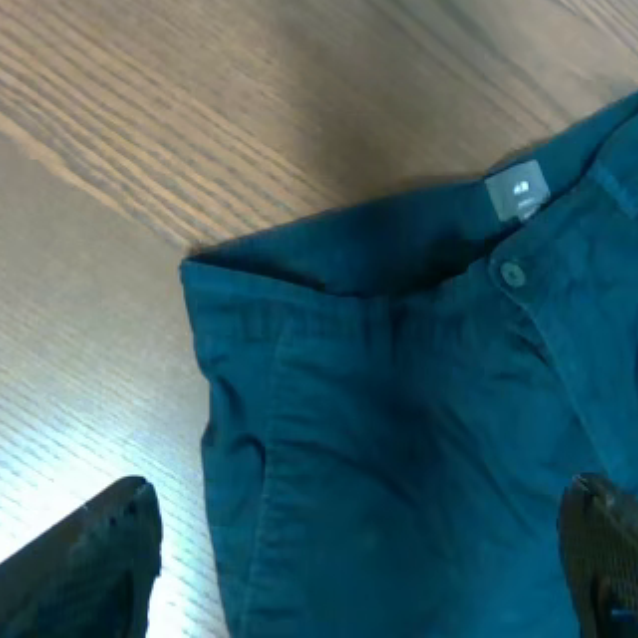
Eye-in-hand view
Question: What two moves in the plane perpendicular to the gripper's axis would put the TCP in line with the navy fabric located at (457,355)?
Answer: Right: 0.059 m / down: 0.145 m

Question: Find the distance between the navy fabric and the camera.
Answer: 0.399 m

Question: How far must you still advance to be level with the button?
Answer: 0.300 m

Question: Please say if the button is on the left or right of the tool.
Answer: Right

